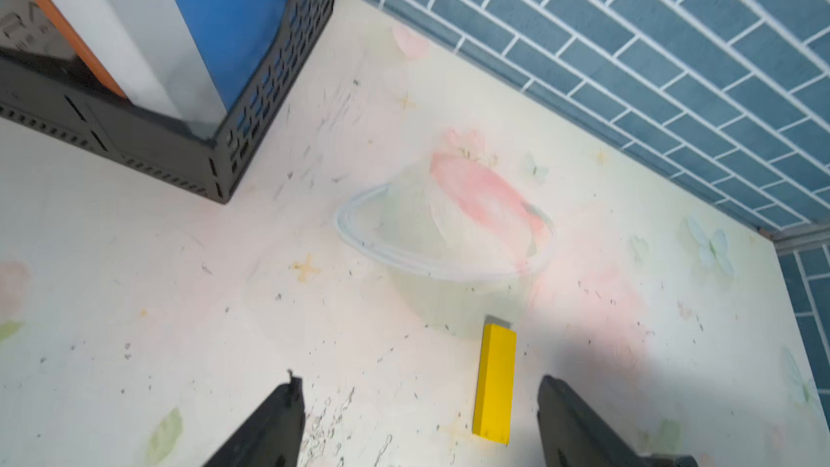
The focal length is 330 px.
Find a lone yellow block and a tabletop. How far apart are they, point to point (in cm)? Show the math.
Lone yellow block: at (494, 384), depth ≈ 30.3 cm
Tabletop: at (112, 290), depth ≈ 23.3 cm
Offset in the image plane ≈ 30.1 cm
Depth offset = 30.3 − 23.3 = 7.0 cm
Straight-line distance = √(offset in the image plane² + depth offset²) = √(30.1² + 7.0²) = 30.9 cm
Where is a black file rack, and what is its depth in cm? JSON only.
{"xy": [275, 86], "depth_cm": 29.6}
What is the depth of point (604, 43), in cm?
43.6
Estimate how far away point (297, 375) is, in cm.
25.9
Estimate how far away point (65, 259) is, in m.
0.23
